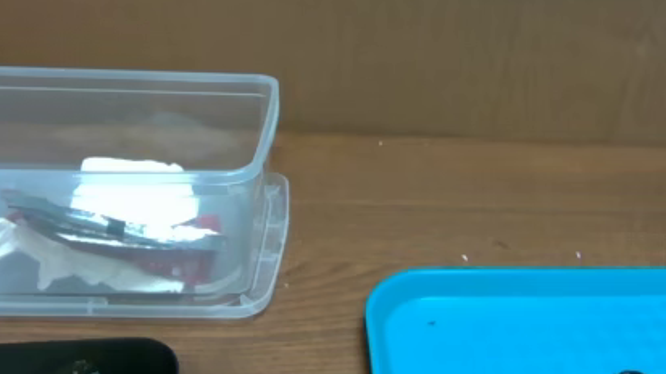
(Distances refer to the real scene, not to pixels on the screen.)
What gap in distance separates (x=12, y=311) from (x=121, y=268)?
0.263ft

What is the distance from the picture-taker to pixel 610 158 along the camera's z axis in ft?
1.915

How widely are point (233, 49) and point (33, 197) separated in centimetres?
33.6

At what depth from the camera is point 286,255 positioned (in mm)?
410

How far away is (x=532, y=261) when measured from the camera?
409 millimetres

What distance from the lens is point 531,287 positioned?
363mm

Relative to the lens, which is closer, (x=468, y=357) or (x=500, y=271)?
(x=468, y=357)

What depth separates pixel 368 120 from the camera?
62.2 cm

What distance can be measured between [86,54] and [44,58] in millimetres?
51

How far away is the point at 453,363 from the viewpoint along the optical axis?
0.309 metres

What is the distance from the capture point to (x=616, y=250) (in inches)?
16.71

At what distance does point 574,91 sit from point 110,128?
0.495 metres

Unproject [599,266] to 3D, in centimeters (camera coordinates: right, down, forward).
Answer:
(21.2, 6.4, 40.4)

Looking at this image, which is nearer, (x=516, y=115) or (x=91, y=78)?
(x=91, y=78)

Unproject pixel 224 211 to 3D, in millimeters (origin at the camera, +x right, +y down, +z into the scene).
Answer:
(-64, 15, 314)

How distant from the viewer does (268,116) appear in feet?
1.227

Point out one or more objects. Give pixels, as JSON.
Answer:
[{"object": "tub", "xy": [250, 157]}]

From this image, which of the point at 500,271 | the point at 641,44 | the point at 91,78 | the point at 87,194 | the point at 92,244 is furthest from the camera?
the point at 641,44
